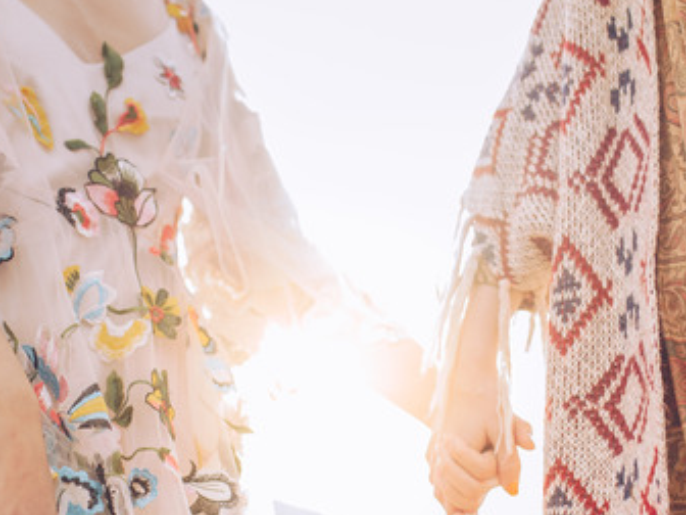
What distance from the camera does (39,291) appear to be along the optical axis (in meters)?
0.91

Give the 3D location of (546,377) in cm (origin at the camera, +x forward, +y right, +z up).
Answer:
(95, 22, -13)

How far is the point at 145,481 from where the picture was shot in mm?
911

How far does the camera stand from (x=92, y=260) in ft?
3.19

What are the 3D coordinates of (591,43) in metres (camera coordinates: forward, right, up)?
(0.99, 0.27, 0.23)

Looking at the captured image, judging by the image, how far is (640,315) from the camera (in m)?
0.87

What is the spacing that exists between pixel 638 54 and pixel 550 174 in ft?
0.52

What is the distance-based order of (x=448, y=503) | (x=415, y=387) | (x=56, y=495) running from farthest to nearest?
(x=415, y=387) → (x=448, y=503) → (x=56, y=495)

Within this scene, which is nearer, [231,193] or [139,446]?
[139,446]

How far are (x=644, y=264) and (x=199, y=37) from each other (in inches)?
29.6

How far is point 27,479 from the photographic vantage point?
777mm

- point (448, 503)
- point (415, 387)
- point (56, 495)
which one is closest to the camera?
point (56, 495)

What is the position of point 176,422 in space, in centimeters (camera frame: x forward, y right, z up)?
(104, -20, -19)

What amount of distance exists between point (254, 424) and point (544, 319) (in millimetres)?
411

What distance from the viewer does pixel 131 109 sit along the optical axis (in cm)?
110

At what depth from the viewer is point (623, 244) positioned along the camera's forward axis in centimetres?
91

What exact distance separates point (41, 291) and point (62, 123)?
219 millimetres

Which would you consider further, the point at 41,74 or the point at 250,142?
the point at 250,142

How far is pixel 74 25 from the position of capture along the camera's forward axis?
3.66 ft

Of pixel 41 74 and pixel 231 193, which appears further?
pixel 231 193

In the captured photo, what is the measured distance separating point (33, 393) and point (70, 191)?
0.85 ft

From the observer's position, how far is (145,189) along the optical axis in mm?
1068

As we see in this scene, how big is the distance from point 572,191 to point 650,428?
0.26 metres
